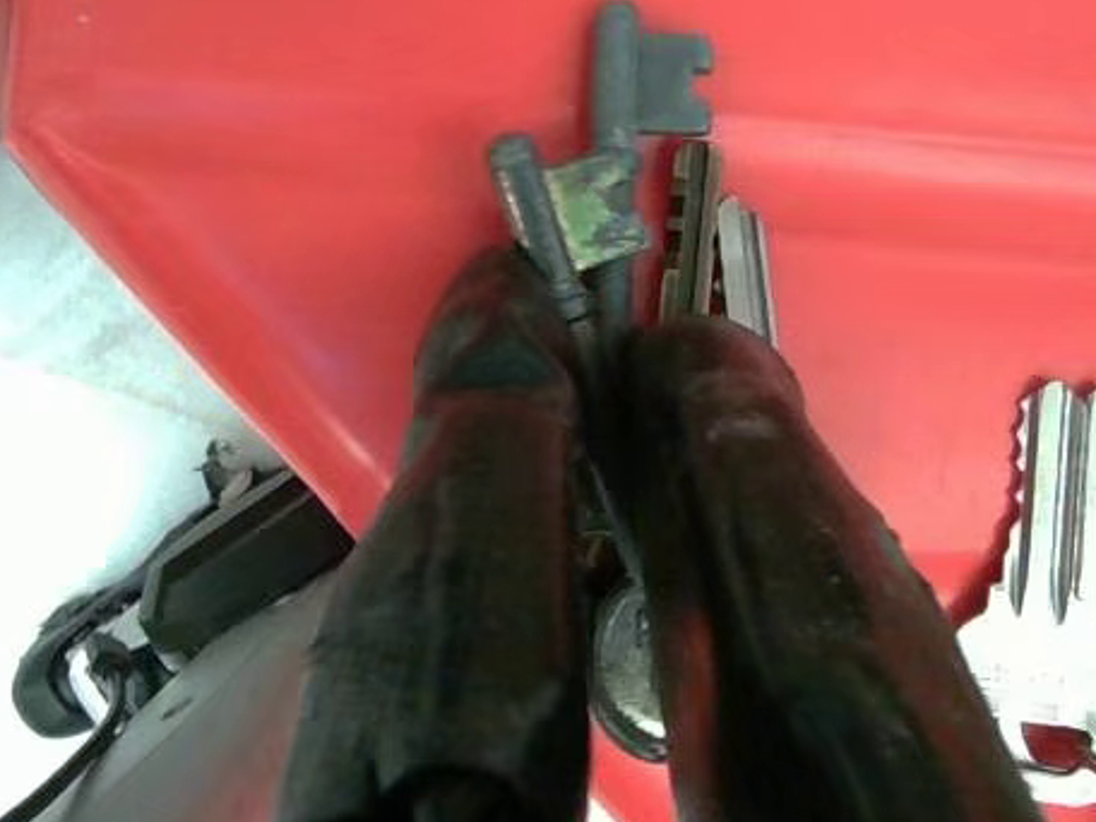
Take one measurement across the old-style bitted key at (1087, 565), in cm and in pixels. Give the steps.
True size ≈ 4.5 cm
Edges: (1087, 400), (1087, 801)
Size in the image = 801 - 400 = 401 px
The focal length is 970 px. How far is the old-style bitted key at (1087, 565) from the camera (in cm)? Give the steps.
Distance = focal length * true size / size in the image = 970 * 4.5 / 401 = 10.9 cm
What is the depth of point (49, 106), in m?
0.10
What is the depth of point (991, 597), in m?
0.11
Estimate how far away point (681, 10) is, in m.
0.11
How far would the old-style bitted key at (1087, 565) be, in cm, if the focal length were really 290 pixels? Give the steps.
Distance = focal length * true size / size in the image = 290 * 4.5 / 401 = 3.3 cm
